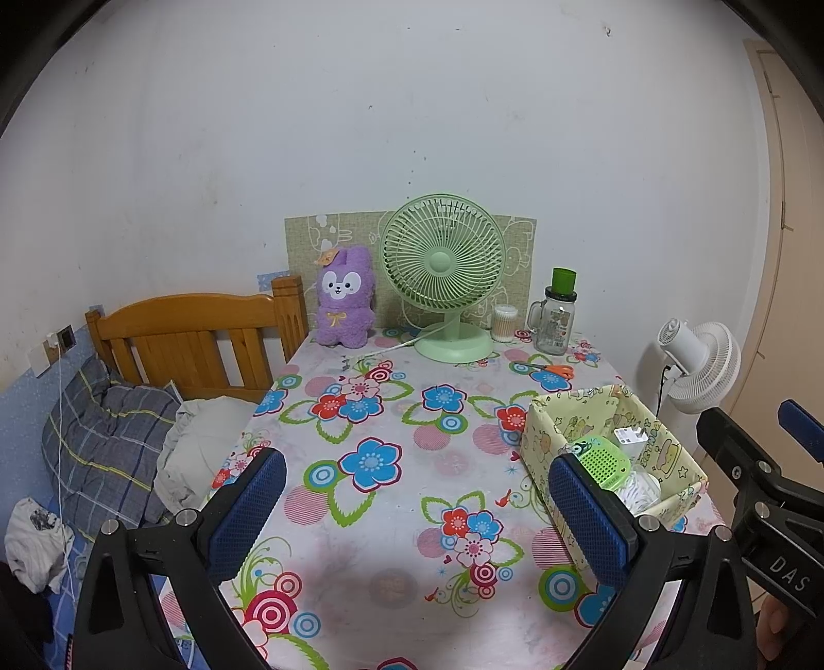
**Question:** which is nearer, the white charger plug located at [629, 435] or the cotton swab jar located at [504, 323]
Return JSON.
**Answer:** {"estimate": "white charger plug"}

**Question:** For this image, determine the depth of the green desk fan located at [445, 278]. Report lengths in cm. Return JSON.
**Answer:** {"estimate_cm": 51.0}

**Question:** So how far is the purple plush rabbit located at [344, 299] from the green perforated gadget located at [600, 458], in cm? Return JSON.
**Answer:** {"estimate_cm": 55.1}

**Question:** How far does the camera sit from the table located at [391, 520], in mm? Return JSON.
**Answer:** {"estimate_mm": 319}

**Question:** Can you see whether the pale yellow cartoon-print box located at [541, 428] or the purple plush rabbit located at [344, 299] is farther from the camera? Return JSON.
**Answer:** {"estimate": "purple plush rabbit"}

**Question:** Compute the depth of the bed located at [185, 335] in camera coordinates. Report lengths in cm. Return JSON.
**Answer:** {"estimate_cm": 74.1}

